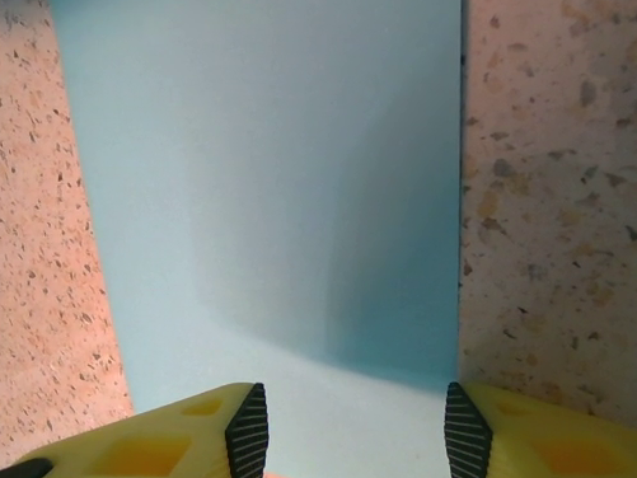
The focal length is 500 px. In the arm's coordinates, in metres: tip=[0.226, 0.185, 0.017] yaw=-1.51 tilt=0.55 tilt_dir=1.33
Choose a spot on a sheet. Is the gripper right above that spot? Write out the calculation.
Sheet: pixel (271, 129)
Spot straight below the gripper: (384, 375)
Gap right in the picture ≈ -0.024 m
Gap up in the picture ≈ 0.050 m
Picture right, in the arm's axes = (cos(yaw), sin(yaw)) = (cos(-1.51), sin(-1.51)) = (0.061, -0.998)
Picture up, in the arm's axes = (-sin(yaw), cos(yaw)) = (0.998, 0.061)
Move = gap right × picture right + gap up × picture up = -0.024 × (0.061, -0.998) + 0.050 × (0.998, 0.061) = (0.048, 0.027) m
New position = tip + move = (0.226, 0.185) + (0.048, 0.027) = (0.274, 0.212) m
Distance to move = √(0.048² + 0.027²) = 0.055 m
Lined up (within 0.02 m)? 0.055 ≥ 0.02, so no
